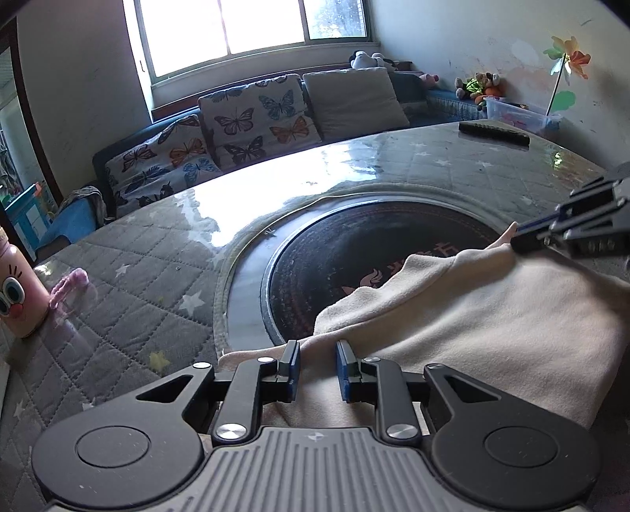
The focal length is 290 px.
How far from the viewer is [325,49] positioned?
6.689 feet

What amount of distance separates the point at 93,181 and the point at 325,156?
1674 millimetres

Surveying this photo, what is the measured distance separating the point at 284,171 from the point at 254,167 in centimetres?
7.3

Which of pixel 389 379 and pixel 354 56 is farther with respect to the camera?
pixel 354 56

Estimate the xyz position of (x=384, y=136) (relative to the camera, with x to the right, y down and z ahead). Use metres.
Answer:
(0.129, -0.269, 0.506)

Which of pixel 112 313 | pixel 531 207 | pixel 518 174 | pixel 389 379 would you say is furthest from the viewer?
pixel 518 174

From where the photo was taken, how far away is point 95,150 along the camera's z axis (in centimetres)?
130.1

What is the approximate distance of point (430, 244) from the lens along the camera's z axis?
0.255 metres

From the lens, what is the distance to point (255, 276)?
25.3cm

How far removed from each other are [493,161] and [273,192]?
35.0 centimetres

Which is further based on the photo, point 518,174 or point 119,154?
point 119,154

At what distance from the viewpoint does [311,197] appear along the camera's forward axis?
34.4 cm

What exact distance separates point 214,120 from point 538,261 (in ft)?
5.477

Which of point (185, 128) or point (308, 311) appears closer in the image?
point (308, 311)

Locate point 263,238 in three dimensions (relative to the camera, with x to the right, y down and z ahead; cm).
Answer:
(-5.5, -3.9, 29.5)

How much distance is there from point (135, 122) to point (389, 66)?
69.24 inches

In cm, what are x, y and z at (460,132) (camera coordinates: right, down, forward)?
(29.9, -30.1, 50.6)

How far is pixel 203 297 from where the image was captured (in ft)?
0.780

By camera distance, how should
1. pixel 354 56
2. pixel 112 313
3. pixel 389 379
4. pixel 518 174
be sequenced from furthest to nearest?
pixel 354 56 → pixel 518 174 → pixel 112 313 → pixel 389 379

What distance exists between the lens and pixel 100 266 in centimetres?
30.9

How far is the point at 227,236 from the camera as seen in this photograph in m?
0.306

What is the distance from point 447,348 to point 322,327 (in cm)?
7.2

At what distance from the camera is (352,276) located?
236 millimetres
